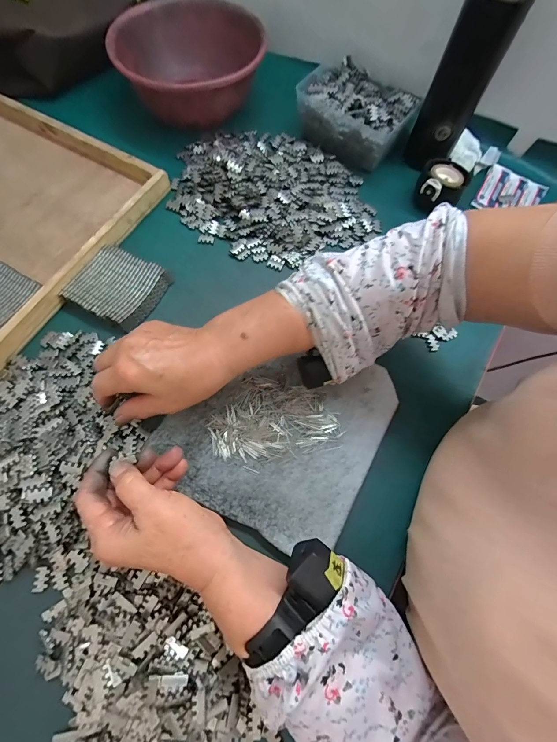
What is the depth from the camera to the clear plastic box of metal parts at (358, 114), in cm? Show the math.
Edges: (298, 82), (394, 144)
Physical size parallel to the image plane ≈ 16.3 cm
Size in pixels = √((394 - 298)² + (144 - 82)²) = 114 px
Focal length ≈ 340 px
Depth = focal length · physical size / size in pixels = 340 · 16.3 / 114 = 48.6 cm
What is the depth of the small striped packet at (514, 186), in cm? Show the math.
Edges: (477, 191), (548, 191)
Physical size parallel to the image plane ≈ 9.7 cm
Size in pixels = 548 - 477 = 71 px
Depth = focal length · physical size / size in pixels = 340 · 9.7 / 71 = 46.5 cm
